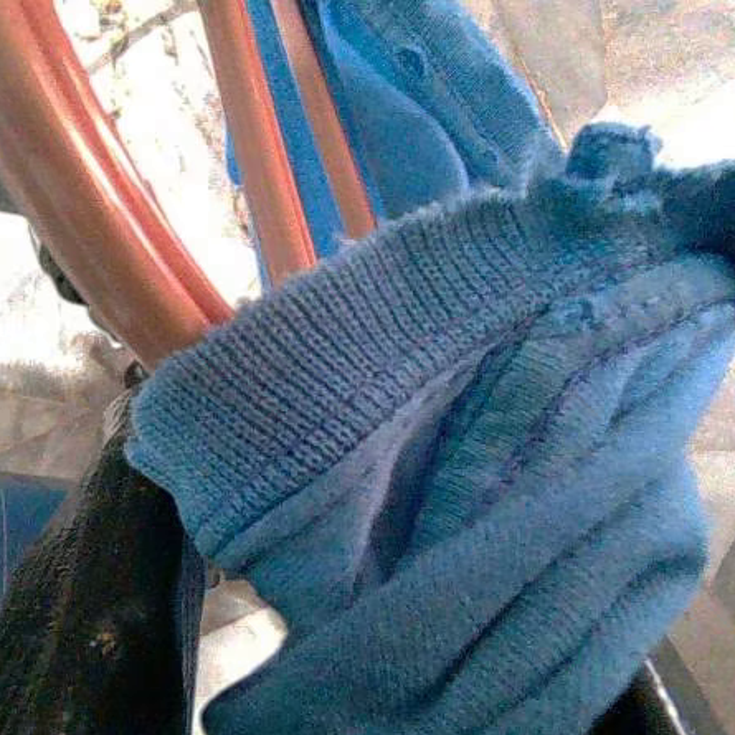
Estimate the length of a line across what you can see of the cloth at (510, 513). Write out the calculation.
Actual span ≈ 4.5 cm
Opposite edges: (377, 233), (603, 708)
Span in the image = √((603 - 377)² + (708 - 233)²) = 526 px
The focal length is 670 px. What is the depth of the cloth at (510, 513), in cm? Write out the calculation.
Distance from the camera = focal length × actual span / span in the image = 670 × 4.5 / 526 = 5.7 cm
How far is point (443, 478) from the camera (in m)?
0.063
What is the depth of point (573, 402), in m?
0.060
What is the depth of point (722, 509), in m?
0.715
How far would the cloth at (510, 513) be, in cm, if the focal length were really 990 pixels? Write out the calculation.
Distance from the camera = focal length × actual span / span in the image = 990 × 4.5 / 526 = 8.5 cm
